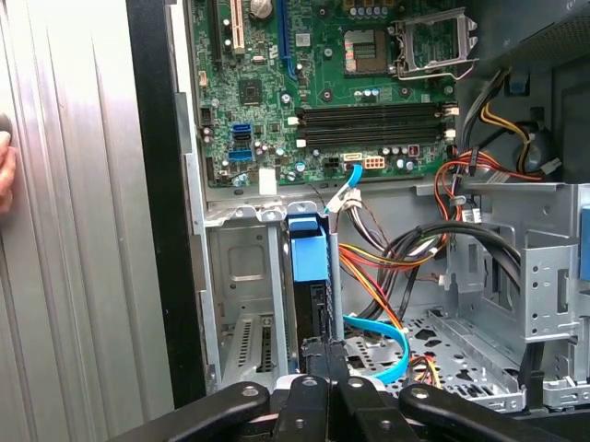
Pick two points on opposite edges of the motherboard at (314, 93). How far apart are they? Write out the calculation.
Physical size ≈ 24.2 cm
Endpoints: (199, 93), (454, 93)
Size in pixels = 454 - 199 = 255 px
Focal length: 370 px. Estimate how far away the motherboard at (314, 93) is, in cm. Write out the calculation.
Distance from the camera = focal length · physical size / size in pixels = 370 · 24.2 / 255 = 35.1 cm
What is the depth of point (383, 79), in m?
0.346
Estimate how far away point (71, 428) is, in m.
0.377
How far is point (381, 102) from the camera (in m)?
0.348
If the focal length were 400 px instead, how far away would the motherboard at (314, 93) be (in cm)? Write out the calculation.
Distance from the camera = focal length · physical size / size in pixels = 400 · 24.2 / 255 = 38.0 cm
